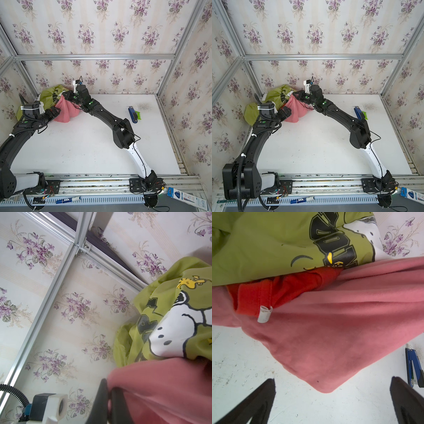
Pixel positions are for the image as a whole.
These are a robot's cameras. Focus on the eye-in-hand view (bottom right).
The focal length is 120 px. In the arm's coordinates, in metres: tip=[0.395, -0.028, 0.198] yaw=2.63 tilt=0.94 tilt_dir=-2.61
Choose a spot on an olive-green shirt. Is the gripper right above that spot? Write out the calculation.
Olive-green shirt: pixel (240, 248)
Spot straight below the gripper: (279, 368)
Offset right in the picture ~ -0.087 m
Offset up in the picture ~ 0.138 m
Picture right, in the arm's axes = (cos(yaw), sin(yaw)) = (cos(2.63), sin(2.63)) = (-0.872, 0.490)
Picture up, in the arm's axes = (-sin(yaw), cos(yaw)) = (-0.490, -0.872)
Move = offset right * picture right + offset up * picture up = -0.087 * (-0.872, 0.490) + 0.138 * (-0.490, -0.872) = (0.008, -0.163) m
New position = tip + move = (0.395, -0.028) + (0.008, -0.163) = (0.403, -0.191) m
Distance to move = sqrt(0.008**2 + (-0.163)**2) = 0.163 m
Lined up (within 0.02 m)? 0.163 >= 0.02, so no
